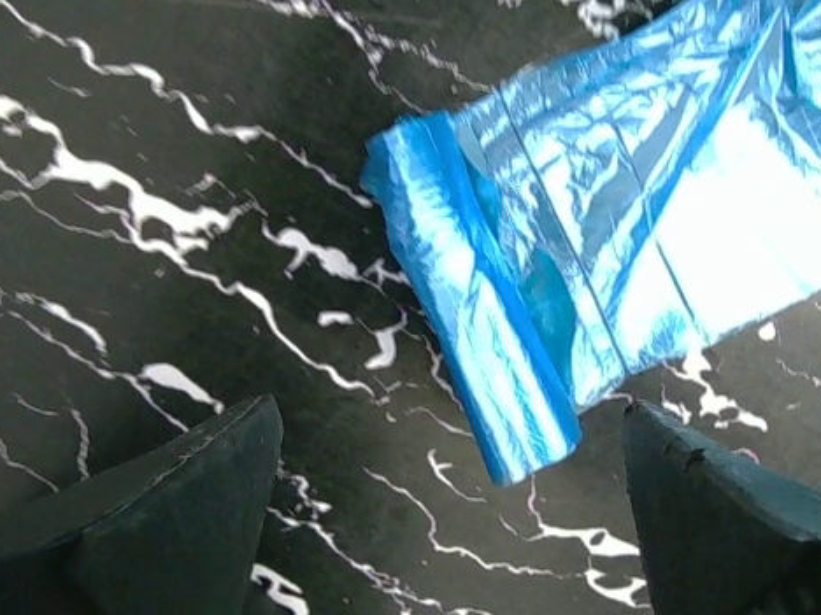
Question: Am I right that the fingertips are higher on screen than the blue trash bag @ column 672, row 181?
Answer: no

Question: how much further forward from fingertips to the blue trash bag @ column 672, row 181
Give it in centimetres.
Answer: about 10.0 cm

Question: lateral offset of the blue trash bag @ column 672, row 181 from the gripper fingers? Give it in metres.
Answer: right 0.073 m

